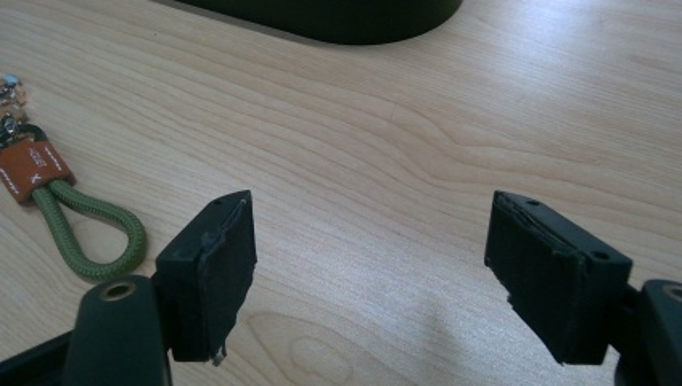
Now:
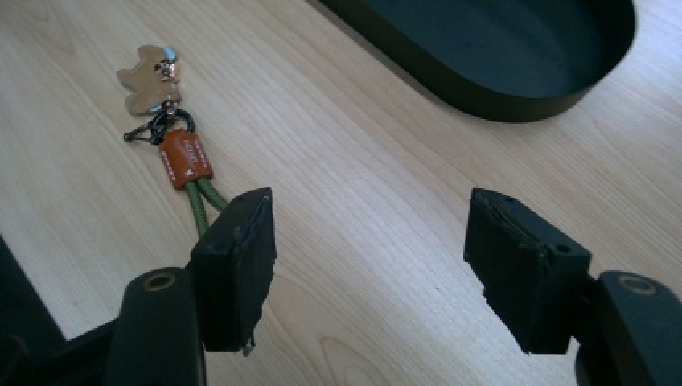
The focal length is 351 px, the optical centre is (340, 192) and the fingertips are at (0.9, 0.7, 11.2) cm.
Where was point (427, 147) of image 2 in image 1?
[322, 83]
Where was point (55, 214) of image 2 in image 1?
out of view
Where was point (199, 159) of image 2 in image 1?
[51, 163]
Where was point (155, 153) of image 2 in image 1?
out of view
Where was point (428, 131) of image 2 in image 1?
[319, 70]
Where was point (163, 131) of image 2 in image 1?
[3, 149]
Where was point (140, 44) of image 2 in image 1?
out of view
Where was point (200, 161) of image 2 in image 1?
[51, 165]
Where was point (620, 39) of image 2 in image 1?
out of view
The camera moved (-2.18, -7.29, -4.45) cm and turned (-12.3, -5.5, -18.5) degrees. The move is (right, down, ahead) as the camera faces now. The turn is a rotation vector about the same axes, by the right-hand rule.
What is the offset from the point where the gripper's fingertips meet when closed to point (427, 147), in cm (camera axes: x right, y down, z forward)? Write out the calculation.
Same point in image 1: (322, 83)
Lens distortion: small
Without the rotation = (322, 83) rotated by (12.3, 5.5, 18.5) degrees = (407, -1)
Shift in y = -1 − 147 = -148 px
Pixels from centre = -1 − 192 = -193 px
Depth = (focal length × move down − pixels from centre × move ahead) ÷ shift = (351 × (-7.29) − (-193) × (-4.45)) ÷ (-148) = (-2558.79 − 858.85) ÷ (-148) = -3417.64 ÷ (-148) = 23.1 cm
Right of the camera = (x − centre x) × depth ÷ focal length = (427 − 340) × 23.1 ÷ 351 = 5.7 cm
Down from the camera = (y − centre y) × depth ÷ focal length = (147 − 192) × 23.1 ÷ 351 = -3.0 cm
Offset = (right, down, depth) − fingertips = (5.7, -3.0, 23.1) − (0.9, 0.7, 11.2) = (4.8, -3.7, 11.9) cm
Would closing now pinch that exact spot? no
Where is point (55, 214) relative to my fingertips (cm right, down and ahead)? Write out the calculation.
Same point in image 1: out of view, so can't triangulate
Depth ≈ 21.4 cm
Right of the camera ≈ -17.6 cm
Down from the camera ≈ 1.4 cm
Offset = (right, down, depth) − fingertips = (-17.6, 1.4, 21.4) − (0.9, 0.7, 11.2) = (-18.5, 0.7, 10.2) cm
Would closing now pinch that exact spot? no
